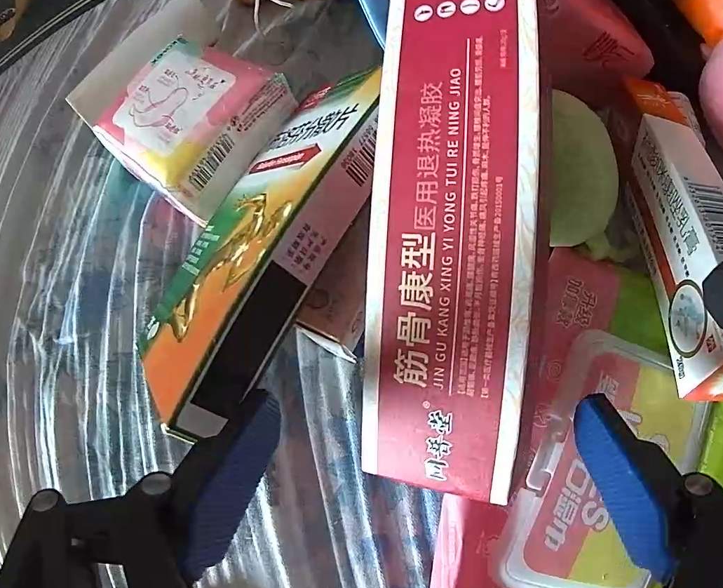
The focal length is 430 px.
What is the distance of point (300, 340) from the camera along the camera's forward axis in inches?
6.96

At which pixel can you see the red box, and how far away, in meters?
[452, 240], 0.100 meters

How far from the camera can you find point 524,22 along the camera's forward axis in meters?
0.087

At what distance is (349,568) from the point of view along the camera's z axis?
14.9 centimetres

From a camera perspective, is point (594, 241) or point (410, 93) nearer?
point (410, 93)

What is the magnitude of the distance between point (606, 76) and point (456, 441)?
0.167 meters

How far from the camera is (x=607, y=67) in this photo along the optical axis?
0.147m

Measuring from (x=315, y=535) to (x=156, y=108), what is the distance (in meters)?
0.195

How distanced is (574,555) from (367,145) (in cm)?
14.5

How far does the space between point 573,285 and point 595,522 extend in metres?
0.082

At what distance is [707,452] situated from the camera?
0.368ft

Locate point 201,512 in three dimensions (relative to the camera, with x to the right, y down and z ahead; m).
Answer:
(-0.033, 0.043, 0.074)

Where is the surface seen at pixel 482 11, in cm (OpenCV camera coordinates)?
(3.0, -7.5, 9.3)

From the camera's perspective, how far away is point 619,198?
160mm

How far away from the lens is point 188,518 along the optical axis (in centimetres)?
7.0

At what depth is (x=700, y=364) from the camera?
10.0 cm

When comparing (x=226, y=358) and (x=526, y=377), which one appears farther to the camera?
(x=226, y=358)

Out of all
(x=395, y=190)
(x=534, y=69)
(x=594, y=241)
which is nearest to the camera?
(x=534, y=69)
